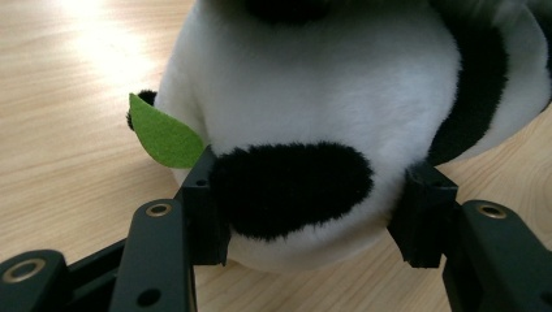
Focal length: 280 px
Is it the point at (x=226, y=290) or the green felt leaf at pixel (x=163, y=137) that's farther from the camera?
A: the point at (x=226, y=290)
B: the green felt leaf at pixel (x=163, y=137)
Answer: A
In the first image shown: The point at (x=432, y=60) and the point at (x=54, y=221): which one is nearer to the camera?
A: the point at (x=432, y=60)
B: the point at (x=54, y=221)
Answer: A
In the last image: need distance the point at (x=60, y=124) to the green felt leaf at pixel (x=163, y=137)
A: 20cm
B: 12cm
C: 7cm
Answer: B
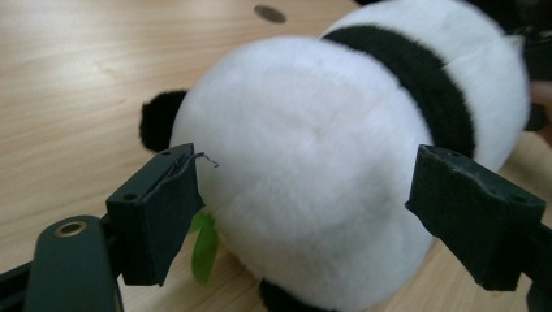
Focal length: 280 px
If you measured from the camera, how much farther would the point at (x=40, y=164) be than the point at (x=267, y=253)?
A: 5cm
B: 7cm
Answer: A
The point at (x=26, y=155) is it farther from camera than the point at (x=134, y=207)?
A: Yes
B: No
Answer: A
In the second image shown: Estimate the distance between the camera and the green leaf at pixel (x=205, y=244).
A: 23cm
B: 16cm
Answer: B
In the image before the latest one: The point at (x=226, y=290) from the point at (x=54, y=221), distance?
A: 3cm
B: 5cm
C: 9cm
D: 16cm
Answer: C
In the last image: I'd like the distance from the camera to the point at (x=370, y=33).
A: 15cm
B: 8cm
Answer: A
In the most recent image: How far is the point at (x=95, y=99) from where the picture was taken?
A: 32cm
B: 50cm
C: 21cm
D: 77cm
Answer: C
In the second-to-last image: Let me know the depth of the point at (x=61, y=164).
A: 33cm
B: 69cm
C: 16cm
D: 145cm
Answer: C
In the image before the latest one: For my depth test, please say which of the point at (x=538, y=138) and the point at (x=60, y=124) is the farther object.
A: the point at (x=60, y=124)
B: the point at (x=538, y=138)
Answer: B
